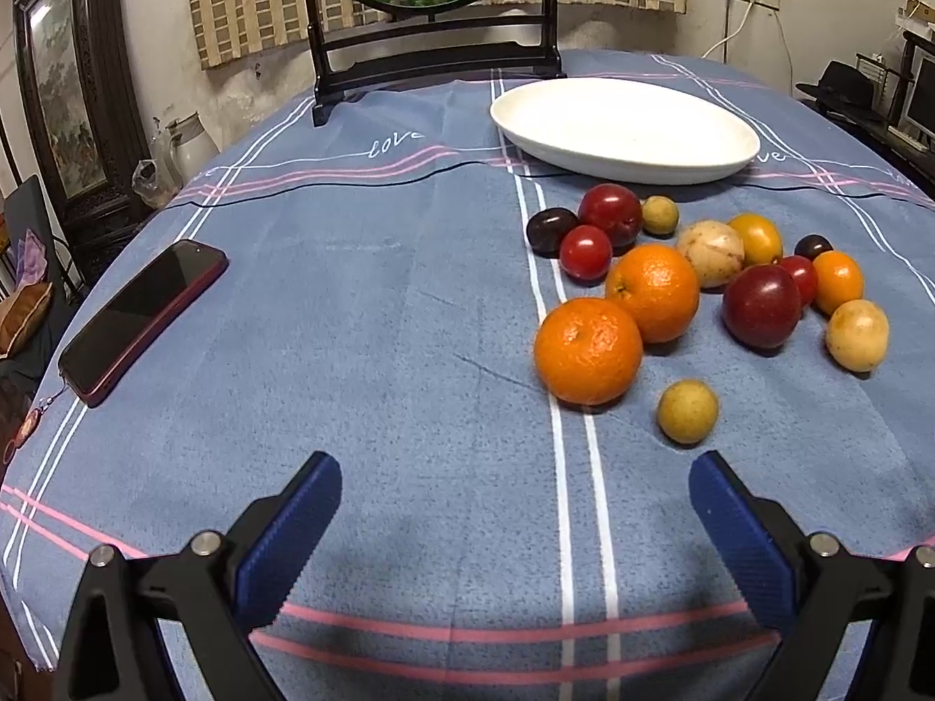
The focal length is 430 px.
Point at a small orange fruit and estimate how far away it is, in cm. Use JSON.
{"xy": [589, 343], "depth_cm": 16.1}
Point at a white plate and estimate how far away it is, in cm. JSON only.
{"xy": [616, 129], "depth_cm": 38.7}
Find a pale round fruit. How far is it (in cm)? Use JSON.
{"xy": [860, 325], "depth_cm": 16.5}
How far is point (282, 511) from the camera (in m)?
0.076
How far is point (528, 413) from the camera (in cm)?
17.3
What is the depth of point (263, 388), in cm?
18.7
